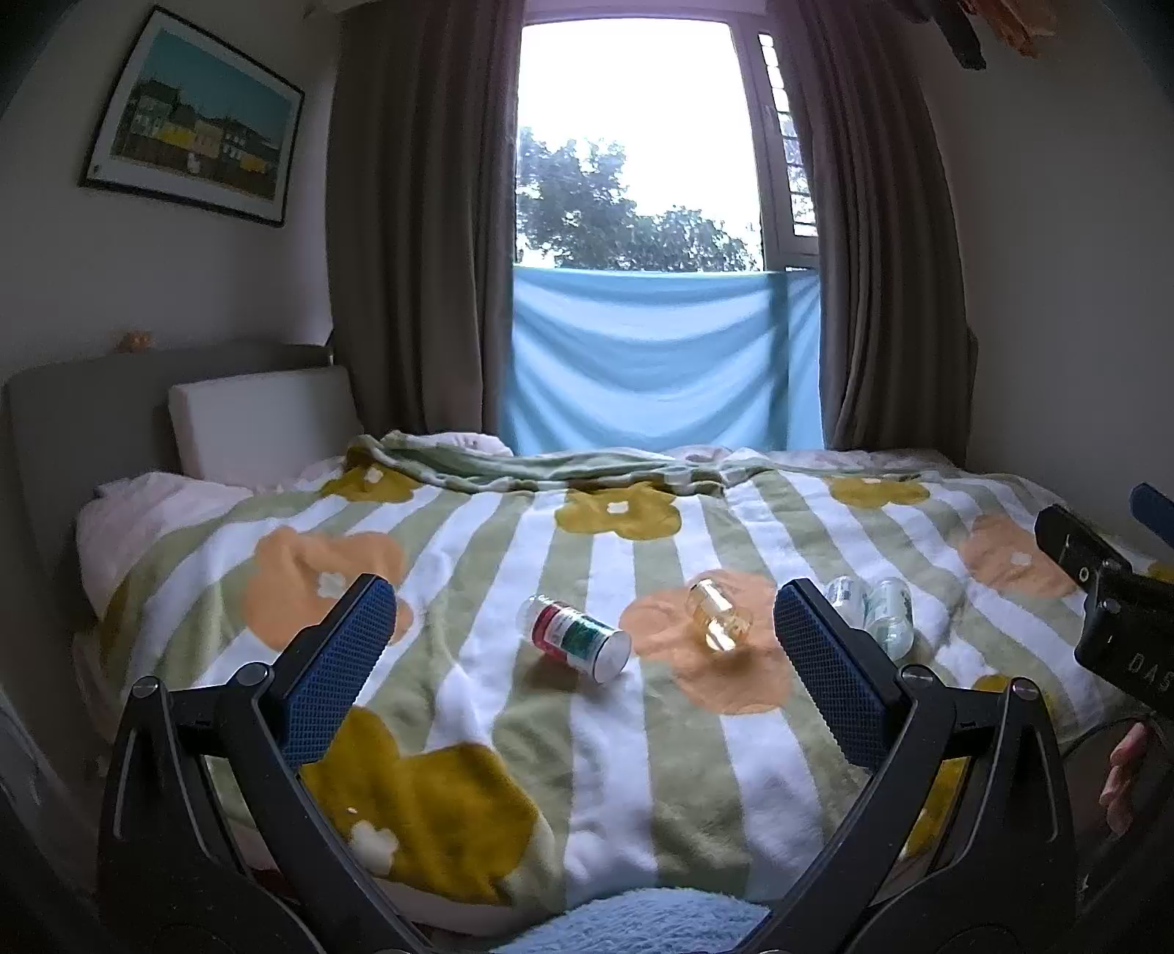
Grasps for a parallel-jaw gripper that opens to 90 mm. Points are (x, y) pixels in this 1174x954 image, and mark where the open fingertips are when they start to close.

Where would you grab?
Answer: [[687, 622], [743, 611]]

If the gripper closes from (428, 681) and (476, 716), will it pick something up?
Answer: No

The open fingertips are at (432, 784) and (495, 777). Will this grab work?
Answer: No

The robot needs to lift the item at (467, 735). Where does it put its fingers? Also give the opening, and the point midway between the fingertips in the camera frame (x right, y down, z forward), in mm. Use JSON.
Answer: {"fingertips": [[415, 702], [487, 693]], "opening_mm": 74, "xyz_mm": [-134, 240, 383]}

